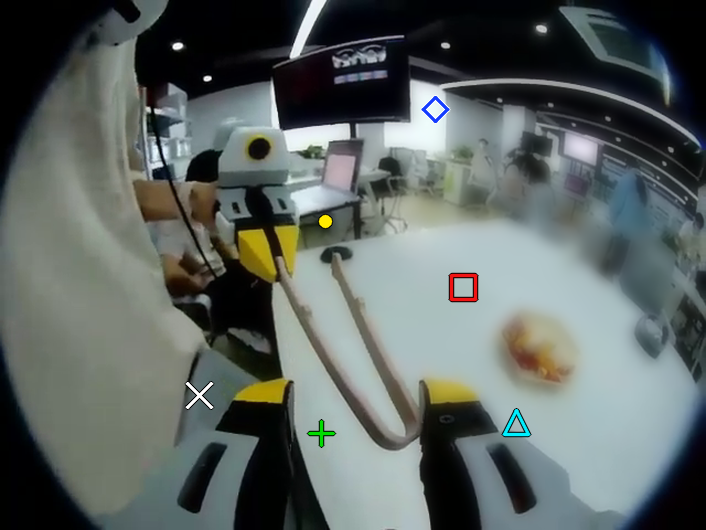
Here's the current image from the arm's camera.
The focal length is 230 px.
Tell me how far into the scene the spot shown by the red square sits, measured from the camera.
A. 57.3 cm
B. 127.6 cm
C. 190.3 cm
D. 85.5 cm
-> A
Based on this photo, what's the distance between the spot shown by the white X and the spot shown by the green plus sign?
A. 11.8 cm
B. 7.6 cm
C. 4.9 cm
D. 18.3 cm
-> D
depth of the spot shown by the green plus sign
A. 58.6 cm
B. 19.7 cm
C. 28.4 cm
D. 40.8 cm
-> C
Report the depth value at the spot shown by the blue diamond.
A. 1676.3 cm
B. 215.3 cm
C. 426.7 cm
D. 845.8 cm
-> C
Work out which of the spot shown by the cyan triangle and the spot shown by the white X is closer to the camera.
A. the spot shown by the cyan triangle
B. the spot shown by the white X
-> B
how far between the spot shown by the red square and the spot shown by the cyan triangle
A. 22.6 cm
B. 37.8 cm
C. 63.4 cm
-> B
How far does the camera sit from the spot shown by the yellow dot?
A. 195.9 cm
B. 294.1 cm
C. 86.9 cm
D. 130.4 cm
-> B
